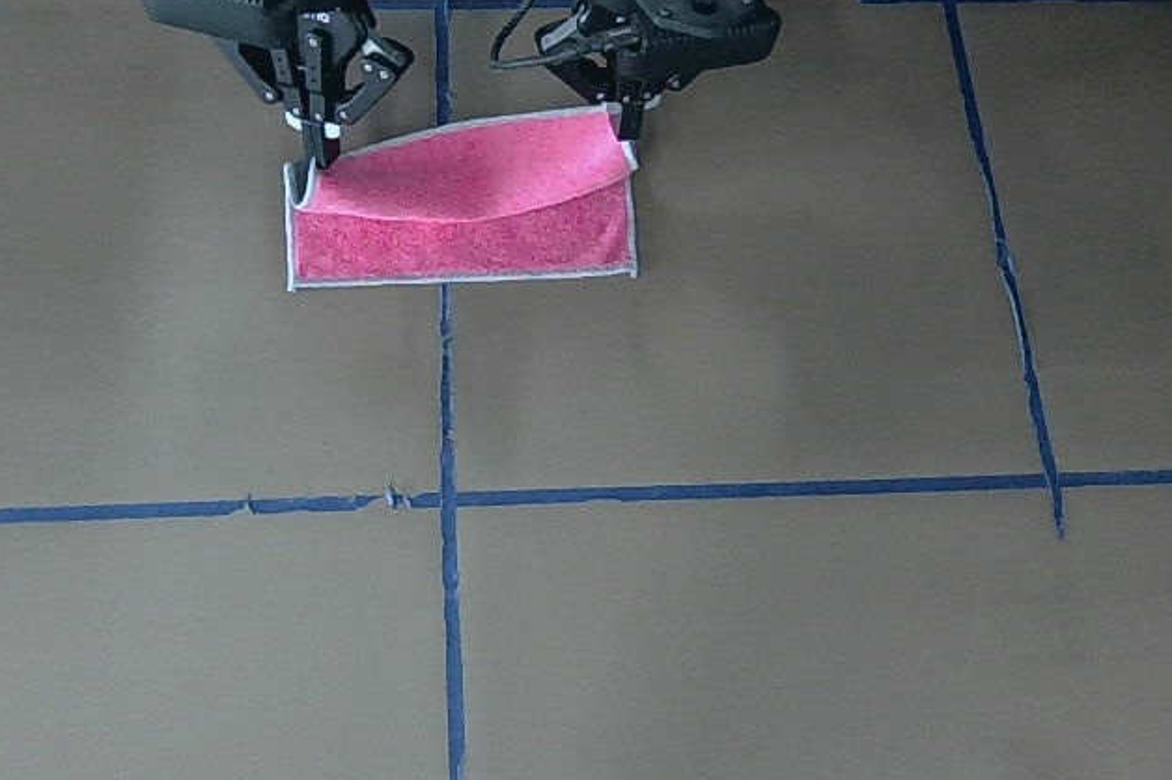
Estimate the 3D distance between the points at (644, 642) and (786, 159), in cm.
37.9
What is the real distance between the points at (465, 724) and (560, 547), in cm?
12.4
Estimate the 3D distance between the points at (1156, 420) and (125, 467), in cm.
69.2
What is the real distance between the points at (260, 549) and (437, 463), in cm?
12.5
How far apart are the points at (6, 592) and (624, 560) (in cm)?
38.6
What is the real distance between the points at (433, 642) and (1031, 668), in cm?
37.4
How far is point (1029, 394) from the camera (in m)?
0.882
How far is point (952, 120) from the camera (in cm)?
97.1
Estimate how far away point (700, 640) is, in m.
0.805
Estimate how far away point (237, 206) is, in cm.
91.6
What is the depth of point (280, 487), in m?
0.835
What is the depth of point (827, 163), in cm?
95.7
